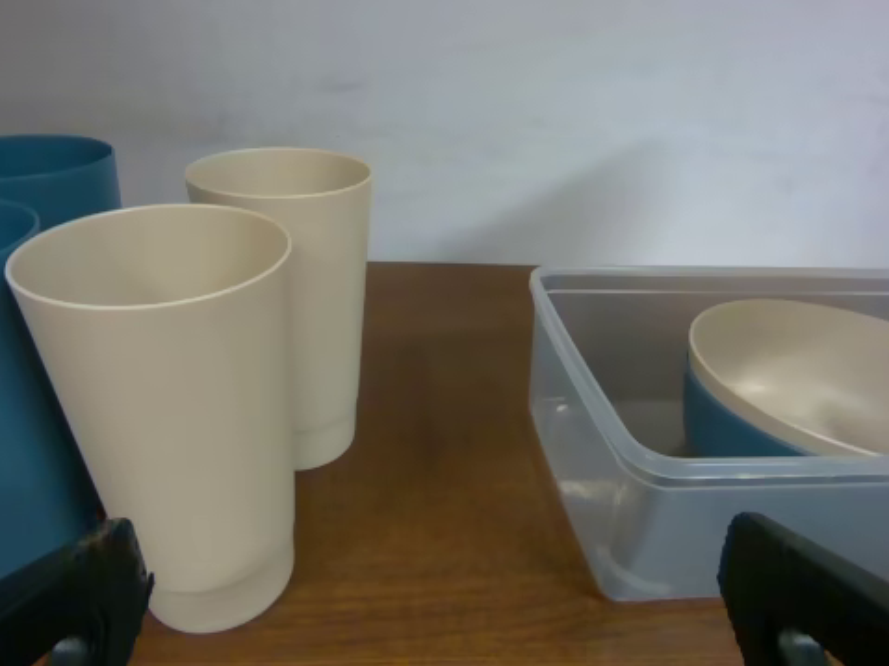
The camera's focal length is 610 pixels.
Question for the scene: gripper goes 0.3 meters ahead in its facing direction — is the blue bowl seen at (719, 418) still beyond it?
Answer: no
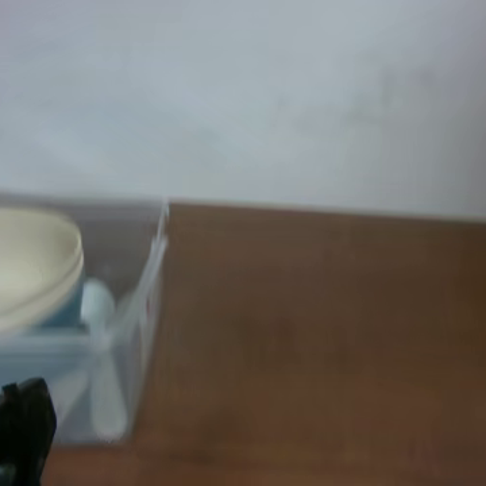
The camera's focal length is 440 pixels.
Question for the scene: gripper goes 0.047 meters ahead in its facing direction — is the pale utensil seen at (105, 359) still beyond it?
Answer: yes
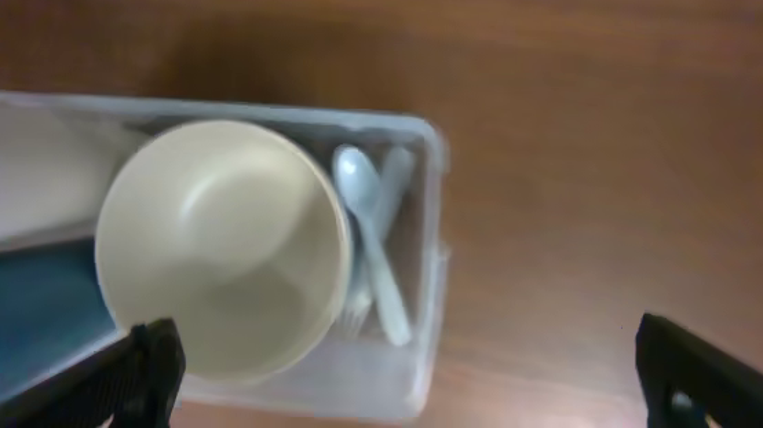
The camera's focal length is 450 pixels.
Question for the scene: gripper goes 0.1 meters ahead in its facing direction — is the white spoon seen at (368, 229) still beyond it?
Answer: yes
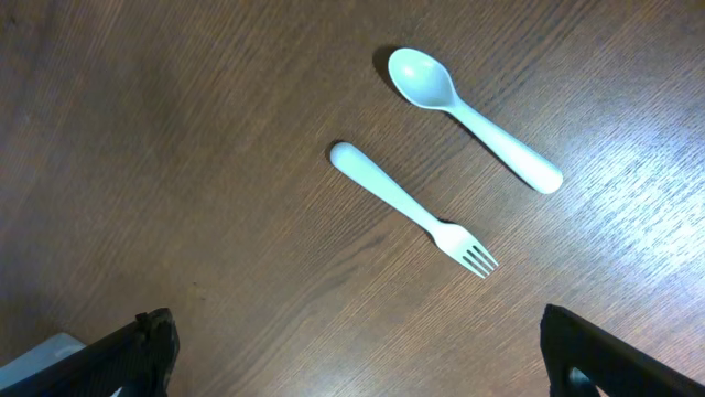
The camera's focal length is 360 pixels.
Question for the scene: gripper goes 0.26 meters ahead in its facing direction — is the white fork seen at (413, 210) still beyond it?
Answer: no
